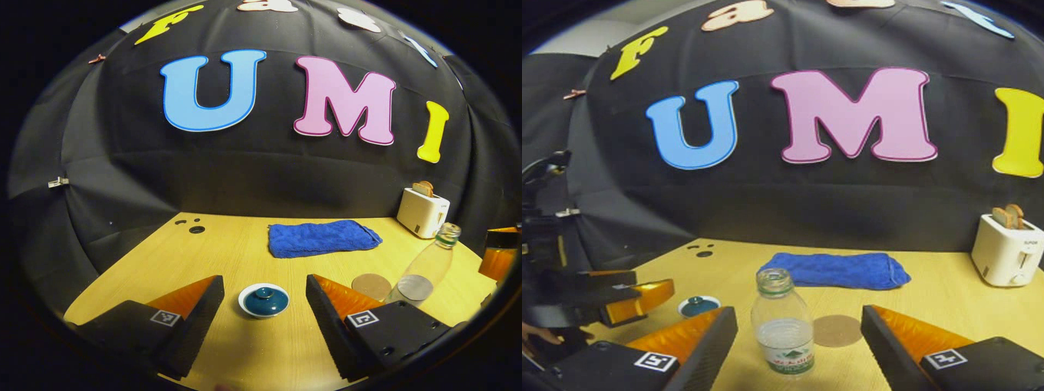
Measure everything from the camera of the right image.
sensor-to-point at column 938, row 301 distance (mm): 346
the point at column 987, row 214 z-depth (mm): 460
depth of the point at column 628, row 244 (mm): 764
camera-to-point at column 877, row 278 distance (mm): 478
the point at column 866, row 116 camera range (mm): 495
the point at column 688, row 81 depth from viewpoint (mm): 574
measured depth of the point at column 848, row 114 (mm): 509
